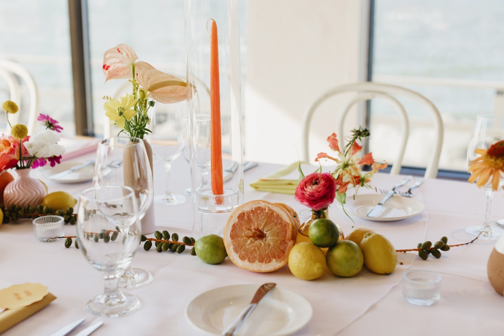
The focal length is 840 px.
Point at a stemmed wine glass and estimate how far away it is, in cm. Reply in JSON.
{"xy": [132, 175], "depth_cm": 124.6}
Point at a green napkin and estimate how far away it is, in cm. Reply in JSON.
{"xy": [277, 181], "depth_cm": 169.2}
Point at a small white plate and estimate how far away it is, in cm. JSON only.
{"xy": [389, 208], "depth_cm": 155.2}
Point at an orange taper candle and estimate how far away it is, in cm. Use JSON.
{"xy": [214, 114], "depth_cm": 134.9}
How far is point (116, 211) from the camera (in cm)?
113.8
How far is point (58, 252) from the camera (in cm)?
135.7
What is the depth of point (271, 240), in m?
1.274
